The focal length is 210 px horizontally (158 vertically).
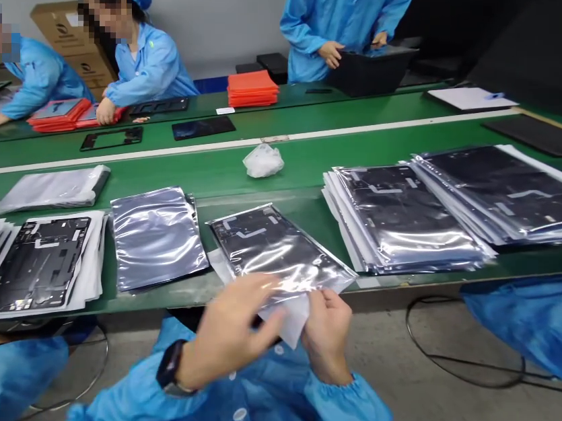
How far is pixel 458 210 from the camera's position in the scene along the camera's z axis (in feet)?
1.741

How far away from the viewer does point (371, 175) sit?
22.02 inches

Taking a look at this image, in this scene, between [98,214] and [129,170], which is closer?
[98,214]

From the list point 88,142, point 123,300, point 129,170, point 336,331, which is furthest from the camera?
point 88,142

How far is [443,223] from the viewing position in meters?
0.508

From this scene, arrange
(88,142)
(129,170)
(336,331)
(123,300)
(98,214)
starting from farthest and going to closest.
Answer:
(88,142)
(129,170)
(98,214)
(123,300)
(336,331)

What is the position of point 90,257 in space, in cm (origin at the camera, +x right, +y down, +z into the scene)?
(-41.7, 14.1, 38.6)

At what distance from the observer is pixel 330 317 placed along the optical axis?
1.104 feet

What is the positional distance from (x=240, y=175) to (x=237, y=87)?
2.092ft

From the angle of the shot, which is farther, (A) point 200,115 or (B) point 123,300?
(A) point 200,115

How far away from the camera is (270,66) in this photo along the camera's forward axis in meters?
2.305

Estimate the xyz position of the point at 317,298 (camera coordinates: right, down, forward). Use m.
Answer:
(0.051, 0.175, 0.354)

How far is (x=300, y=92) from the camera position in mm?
1095

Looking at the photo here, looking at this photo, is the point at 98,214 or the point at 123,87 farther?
the point at 123,87

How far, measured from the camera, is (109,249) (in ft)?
1.400

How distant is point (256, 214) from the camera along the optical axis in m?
0.535

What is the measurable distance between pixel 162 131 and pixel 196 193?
1.640 feet

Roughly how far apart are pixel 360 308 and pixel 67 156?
1510mm

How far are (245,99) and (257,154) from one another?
56.5 centimetres

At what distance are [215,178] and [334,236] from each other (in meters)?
0.406

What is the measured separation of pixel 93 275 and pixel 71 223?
0.190m

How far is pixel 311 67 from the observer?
3.747ft

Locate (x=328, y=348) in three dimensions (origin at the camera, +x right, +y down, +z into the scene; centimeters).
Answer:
(5.7, 23.6, 30.8)
